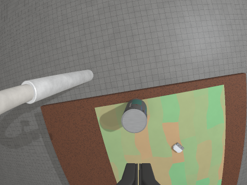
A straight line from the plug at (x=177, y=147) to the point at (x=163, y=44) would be 810 mm long.
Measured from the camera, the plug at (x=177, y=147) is 510 mm away.
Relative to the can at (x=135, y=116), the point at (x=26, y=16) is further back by 802 mm.
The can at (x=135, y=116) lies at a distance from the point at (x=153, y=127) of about 158 mm.
